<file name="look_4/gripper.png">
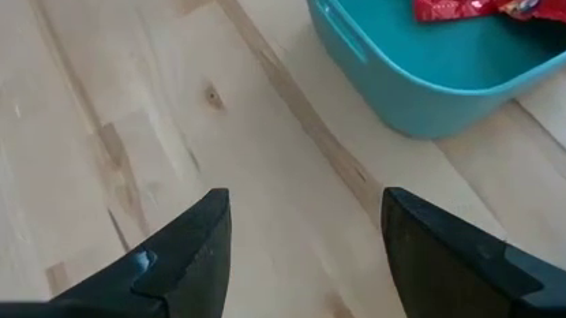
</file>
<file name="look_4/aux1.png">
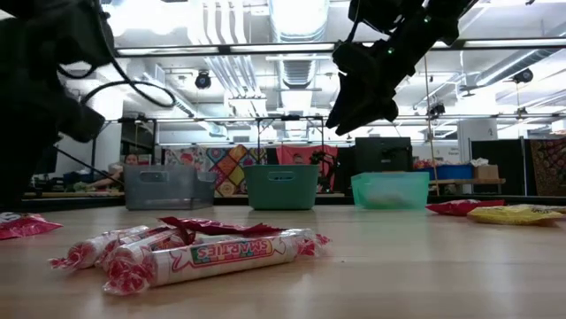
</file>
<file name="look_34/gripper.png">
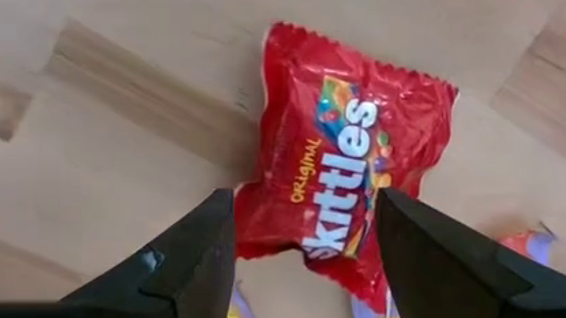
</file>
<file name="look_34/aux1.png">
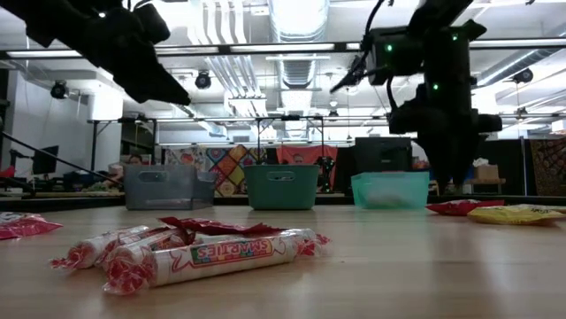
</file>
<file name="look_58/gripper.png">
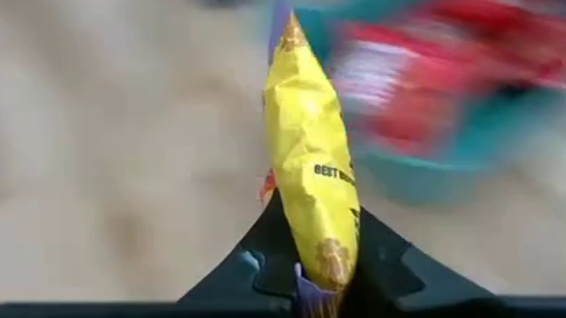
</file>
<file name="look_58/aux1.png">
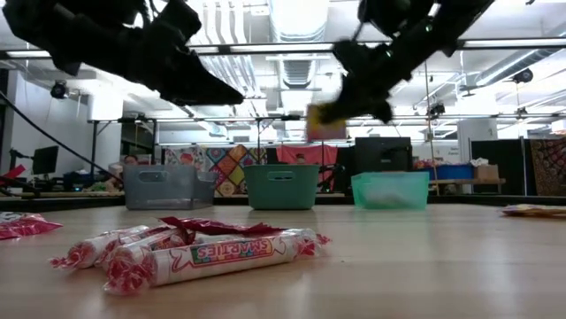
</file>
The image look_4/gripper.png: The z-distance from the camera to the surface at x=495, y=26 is 26.4 cm.
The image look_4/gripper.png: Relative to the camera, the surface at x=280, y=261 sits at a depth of 23.2 cm.
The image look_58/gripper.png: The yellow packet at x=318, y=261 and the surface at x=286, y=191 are 1.4 cm apart.
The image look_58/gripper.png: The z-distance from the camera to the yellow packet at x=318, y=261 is 7.1 cm.
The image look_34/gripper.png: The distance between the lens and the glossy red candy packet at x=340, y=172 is 13.0 cm.
